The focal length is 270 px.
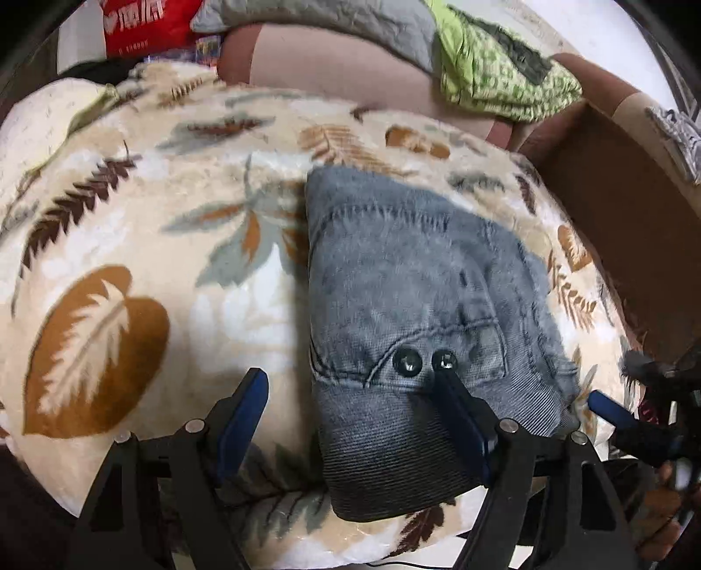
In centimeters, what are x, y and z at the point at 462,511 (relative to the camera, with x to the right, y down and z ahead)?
(8.0, 14.8, 13.5)

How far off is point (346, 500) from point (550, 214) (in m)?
0.614

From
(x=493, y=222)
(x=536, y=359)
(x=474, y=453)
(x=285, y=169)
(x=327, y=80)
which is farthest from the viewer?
(x=327, y=80)

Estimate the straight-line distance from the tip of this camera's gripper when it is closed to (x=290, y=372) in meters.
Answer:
0.037

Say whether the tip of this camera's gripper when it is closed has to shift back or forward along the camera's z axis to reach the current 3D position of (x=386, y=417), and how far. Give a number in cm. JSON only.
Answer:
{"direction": "back", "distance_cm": 2.5}

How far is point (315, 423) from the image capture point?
0.449 ft

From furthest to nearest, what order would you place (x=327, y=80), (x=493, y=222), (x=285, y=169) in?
(x=327, y=80) → (x=285, y=169) → (x=493, y=222)

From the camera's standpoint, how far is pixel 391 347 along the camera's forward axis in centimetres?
12.2

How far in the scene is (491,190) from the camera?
1.195ft

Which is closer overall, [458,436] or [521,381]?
[458,436]

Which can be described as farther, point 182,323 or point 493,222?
point 493,222

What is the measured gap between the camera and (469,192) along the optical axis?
34.4 cm

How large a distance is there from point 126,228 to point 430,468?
261 millimetres

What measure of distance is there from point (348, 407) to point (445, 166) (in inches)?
15.71

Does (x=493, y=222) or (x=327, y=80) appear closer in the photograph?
(x=493, y=222)

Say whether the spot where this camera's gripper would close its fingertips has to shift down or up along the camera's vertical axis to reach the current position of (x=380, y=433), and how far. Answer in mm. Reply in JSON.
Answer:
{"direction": "down", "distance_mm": 20}

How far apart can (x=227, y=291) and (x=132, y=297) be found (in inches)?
2.75

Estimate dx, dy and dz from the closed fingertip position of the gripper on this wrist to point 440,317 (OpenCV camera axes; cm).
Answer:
(4.9, -2.7, 0.6)

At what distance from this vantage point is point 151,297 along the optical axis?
0.462 feet

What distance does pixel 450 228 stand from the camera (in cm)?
18.3

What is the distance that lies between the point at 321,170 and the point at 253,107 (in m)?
0.272

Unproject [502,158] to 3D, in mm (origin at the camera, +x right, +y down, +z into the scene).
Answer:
(381, -354, 519)

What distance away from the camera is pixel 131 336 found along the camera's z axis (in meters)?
0.124

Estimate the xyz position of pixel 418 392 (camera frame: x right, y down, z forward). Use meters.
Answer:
(0.031, 0.040, 0.113)

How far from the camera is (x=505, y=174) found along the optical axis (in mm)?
458

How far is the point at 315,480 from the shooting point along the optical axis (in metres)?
0.122

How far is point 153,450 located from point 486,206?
421 millimetres
